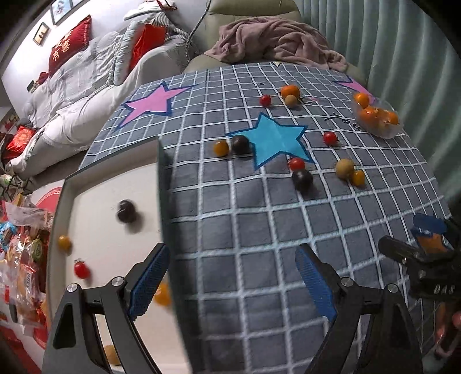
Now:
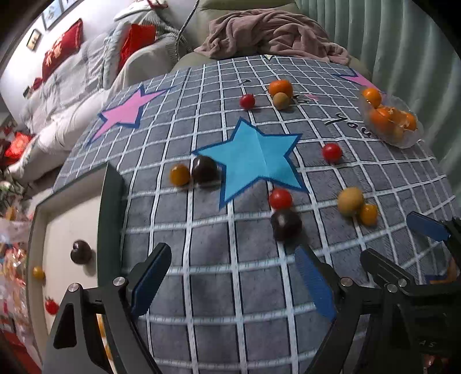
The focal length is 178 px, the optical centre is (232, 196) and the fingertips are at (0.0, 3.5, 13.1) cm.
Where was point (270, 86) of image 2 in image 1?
[281, 90]
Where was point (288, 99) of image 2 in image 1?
[296, 100]
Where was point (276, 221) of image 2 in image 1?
[296, 176]
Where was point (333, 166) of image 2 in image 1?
[331, 148]
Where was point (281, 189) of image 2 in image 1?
[297, 158]
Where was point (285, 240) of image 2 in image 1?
[302, 191]
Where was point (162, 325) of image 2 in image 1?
[213, 257]
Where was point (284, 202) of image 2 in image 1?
[300, 166]
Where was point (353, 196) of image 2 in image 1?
[346, 163]
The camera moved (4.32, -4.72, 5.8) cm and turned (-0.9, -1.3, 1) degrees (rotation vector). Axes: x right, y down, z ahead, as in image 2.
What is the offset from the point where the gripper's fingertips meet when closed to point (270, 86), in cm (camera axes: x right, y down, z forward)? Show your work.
Same point in image 1: (281, 90)
Lens distortion: too large to triangulate
Depth ~ 23.5 cm
Right of the camera ~ 5.8 cm
Down from the camera ~ -17.2 cm
From the fingertips = (right, down, depth) - fingertips = (5.8, -17.2, 23.5) - (0.0, 3.5, 13.1) = (5.8, -20.7, 10.4) cm
Would the fingertips close on that exact spot? no
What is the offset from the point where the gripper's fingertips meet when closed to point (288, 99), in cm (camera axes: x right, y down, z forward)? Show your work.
Same point in image 1: (296, 100)
Lens distortion: too large to triangulate
Depth ~ 22.3 cm
Right of the camera ~ 8.2 cm
Down from the camera ~ -14.3 cm
From the fingertips = (right, down, depth) - fingertips = (8.2, -14.3, 22.3) - (0.0, 3.5, 13.1) = (8.2, -17.8, 9.2) cm
Would the fingertips close on that exact spot? no
